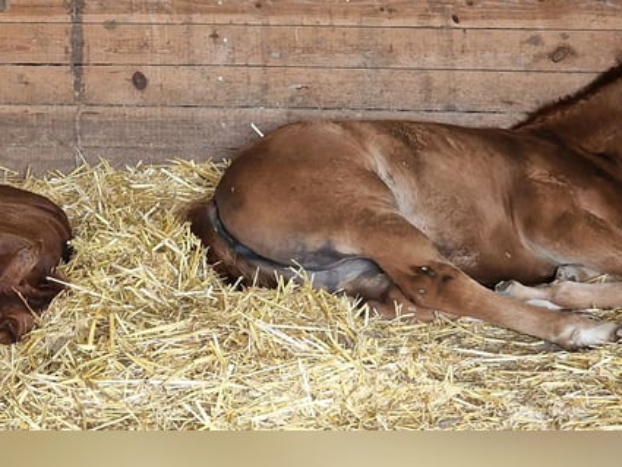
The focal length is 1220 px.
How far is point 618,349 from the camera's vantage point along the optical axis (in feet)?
14.0

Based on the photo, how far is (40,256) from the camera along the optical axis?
442 cm

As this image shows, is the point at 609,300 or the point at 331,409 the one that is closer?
the point at 331,409

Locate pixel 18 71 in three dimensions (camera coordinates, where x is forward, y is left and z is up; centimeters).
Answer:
(570, 140, 77)

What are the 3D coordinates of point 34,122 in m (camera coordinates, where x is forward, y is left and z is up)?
(5.76, 1.33, 0.53)

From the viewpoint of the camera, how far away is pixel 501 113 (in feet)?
18.8

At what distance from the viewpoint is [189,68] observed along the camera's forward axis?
5713mm

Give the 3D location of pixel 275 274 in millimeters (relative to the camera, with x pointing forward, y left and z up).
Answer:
(4514, 130, -151)

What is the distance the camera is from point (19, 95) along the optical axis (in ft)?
18.8

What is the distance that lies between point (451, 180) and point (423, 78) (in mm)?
953

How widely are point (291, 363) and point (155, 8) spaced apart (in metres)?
2.39

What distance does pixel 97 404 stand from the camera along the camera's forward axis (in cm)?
367

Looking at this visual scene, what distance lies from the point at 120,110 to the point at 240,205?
1503 mm

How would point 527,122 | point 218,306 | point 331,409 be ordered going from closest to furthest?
point 331,409 → point 218,306 → point 527,122

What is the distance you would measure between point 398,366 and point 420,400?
9.0 inches

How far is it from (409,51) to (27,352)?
8.24 ft

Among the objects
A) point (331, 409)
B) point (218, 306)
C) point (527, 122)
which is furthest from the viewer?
point (527, 122)

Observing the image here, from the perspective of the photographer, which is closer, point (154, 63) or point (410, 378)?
point (410, 378)

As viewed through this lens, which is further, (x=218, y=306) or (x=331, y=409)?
(x=218, y=306)

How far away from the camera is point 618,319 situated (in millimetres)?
4577

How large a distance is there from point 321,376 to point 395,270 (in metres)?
0.66

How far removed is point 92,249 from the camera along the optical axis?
4.77 m

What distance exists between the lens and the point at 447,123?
560cm
